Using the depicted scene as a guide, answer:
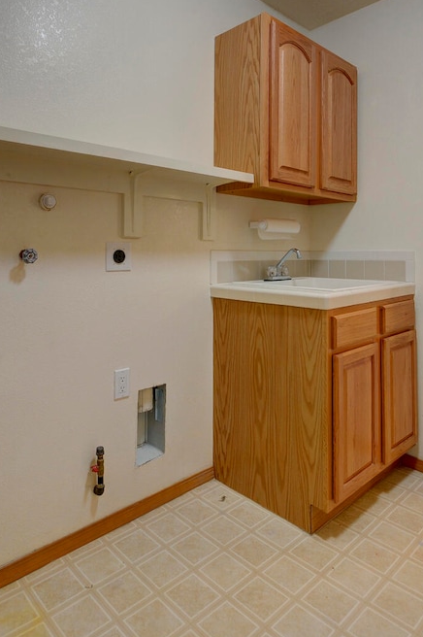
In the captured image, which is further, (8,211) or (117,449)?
(117,449)

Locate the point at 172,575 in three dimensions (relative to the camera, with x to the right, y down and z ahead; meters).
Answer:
(-0.13, 0.85, 1.54)

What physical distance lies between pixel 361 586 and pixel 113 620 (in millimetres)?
782

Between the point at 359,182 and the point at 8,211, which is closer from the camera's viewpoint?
the point at 8,211

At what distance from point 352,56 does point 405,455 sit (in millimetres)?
2121

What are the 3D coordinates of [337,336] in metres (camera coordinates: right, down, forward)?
(0.46, 0.06, 1.62)

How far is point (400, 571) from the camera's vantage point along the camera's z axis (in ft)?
5.16

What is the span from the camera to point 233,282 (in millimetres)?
2147

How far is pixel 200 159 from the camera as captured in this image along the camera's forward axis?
6.20 feet

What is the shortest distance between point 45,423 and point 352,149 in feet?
6.46

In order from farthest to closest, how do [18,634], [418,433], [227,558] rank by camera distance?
[418,433], [227,558], [18,634]

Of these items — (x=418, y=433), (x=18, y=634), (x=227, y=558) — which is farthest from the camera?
(x=418, y=433)

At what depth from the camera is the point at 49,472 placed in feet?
5.11

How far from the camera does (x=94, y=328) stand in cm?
162

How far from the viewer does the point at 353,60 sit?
224 centimetres

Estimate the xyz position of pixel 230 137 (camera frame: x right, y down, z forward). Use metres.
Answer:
(0.08, -0.81, 1.86)

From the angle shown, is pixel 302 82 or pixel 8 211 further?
pixel 302 82

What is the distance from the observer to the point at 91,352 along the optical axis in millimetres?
1625

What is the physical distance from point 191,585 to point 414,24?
2.58 m

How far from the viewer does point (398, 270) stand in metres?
2.22

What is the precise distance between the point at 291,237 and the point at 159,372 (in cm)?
114

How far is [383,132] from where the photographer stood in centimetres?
219

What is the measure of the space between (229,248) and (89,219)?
2.51 ft
